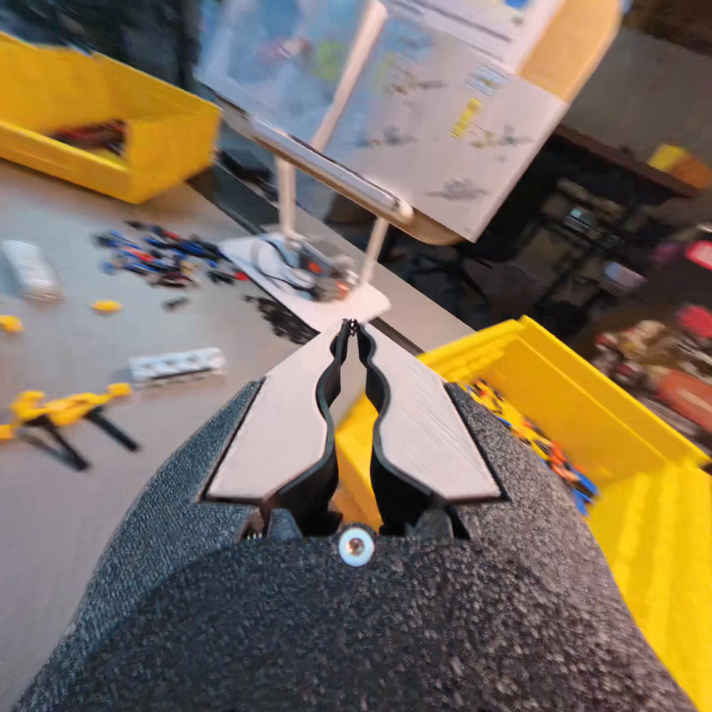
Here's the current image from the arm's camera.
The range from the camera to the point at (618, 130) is 275.7 cm.
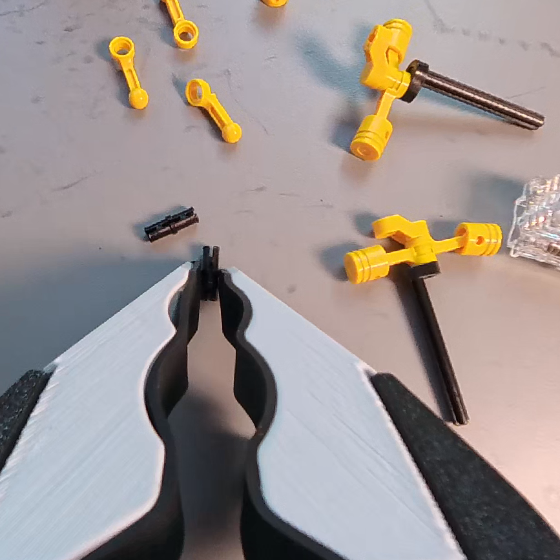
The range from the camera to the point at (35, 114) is 15.7 cm.
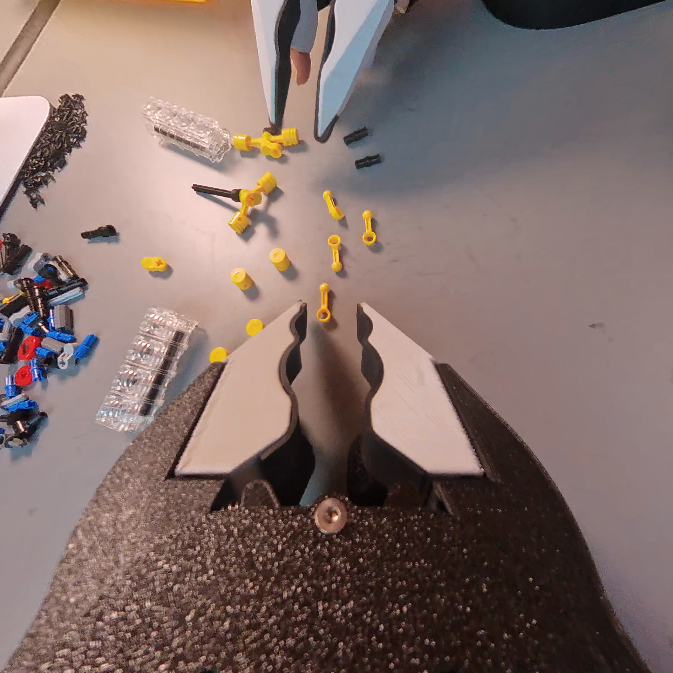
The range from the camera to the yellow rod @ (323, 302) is 15.5 cm.
